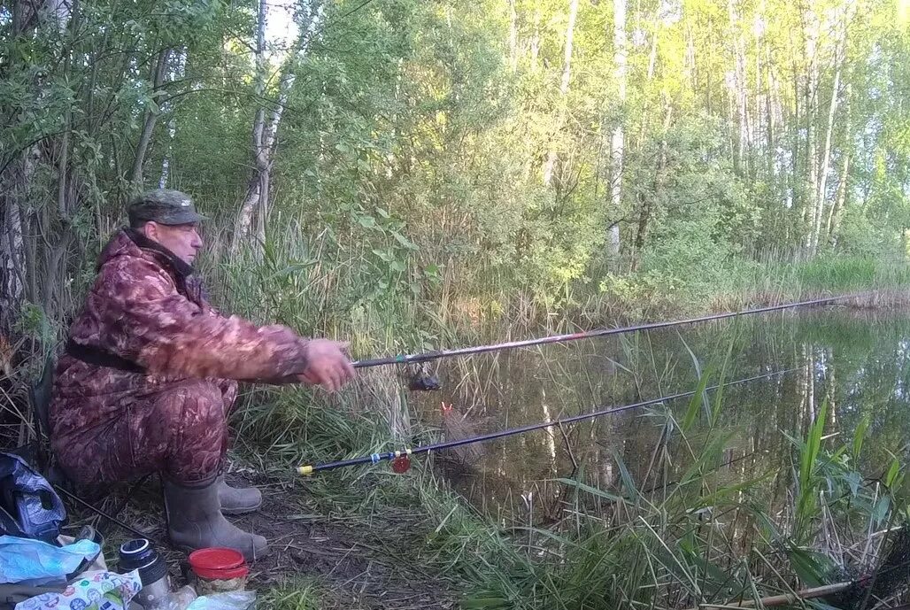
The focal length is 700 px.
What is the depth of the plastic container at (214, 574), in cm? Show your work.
Edge pixels: (190, 570), (249, 570)
Real size ≈ 15.2 cm
Size in pixels = 249 − 190 = 59 px
Depth = focal length × real size / size in pixels = 700 × 15.2 / 59 = 180.3 cm
